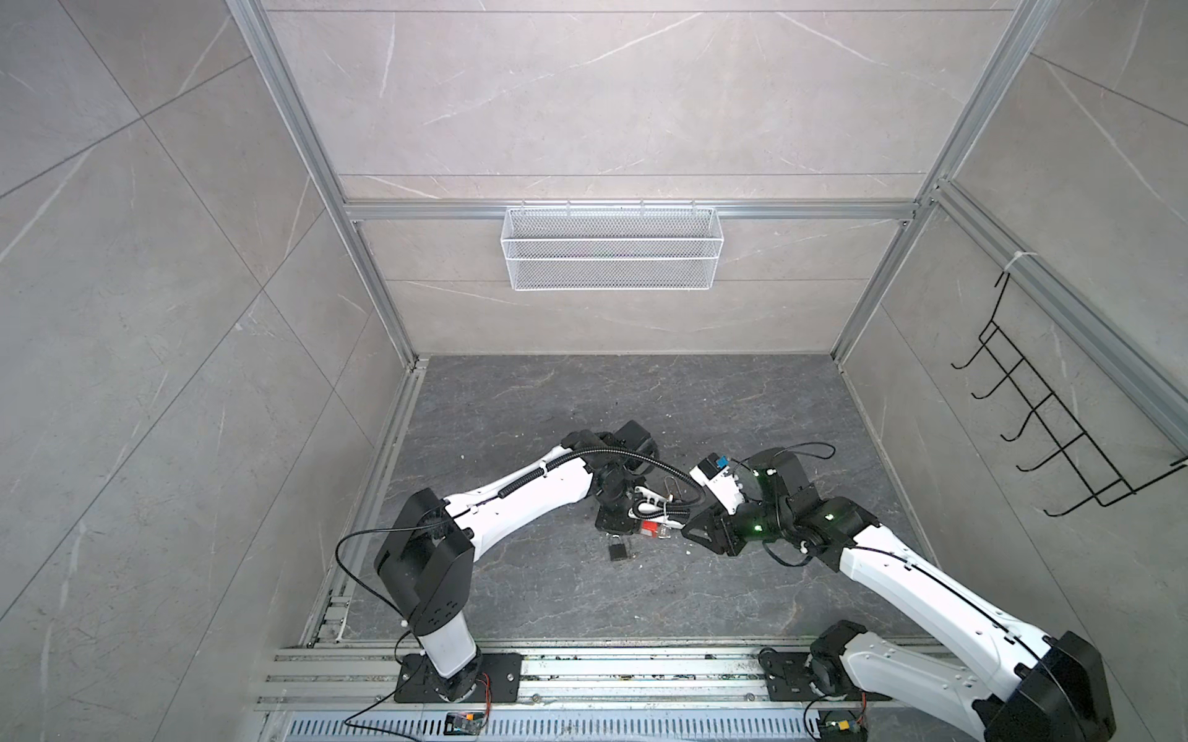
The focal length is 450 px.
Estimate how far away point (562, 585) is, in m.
0.853
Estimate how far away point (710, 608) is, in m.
0.825
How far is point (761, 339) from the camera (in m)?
1.243
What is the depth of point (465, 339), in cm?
122.5
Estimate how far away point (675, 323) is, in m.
1.195
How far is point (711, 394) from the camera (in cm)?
115.4
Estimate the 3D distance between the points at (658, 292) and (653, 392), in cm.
25.3
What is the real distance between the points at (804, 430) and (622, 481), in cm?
64.0
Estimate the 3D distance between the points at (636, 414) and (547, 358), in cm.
30.5
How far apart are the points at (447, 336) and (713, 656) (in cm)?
97.3
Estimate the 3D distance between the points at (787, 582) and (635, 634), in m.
0.308
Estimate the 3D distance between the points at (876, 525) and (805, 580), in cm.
37.1
